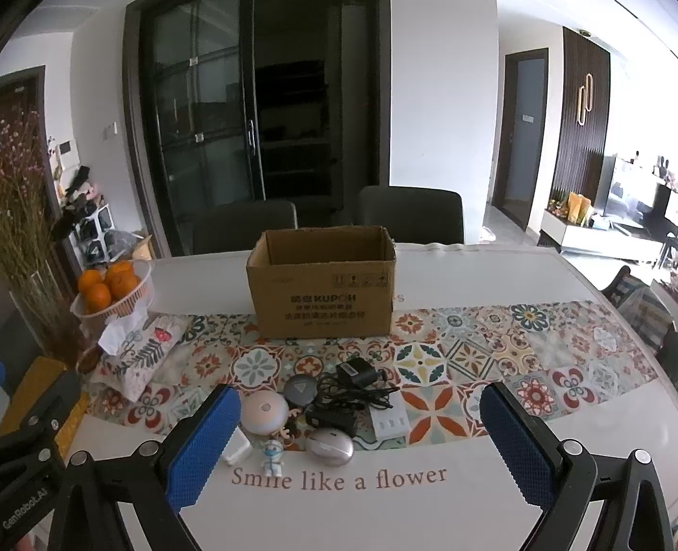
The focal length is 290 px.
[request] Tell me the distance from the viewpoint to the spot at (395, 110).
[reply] about 132.1 cm
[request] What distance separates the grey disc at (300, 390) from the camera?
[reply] about 38.7 cm
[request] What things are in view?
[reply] Cardboard box, oranges in a basket, tissue pack, dried flowers, computer mouse, black cables, small figurine, round objects, chairs, gripper arms
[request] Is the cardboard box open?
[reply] Yes, the top of the cardboard box is open.
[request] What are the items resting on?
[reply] They are on a table with a white cover that has a colourful patterned tile design.
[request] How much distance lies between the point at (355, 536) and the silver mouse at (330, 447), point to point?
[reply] about 11.8 cm
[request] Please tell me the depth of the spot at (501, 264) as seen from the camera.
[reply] about 71.3 cm
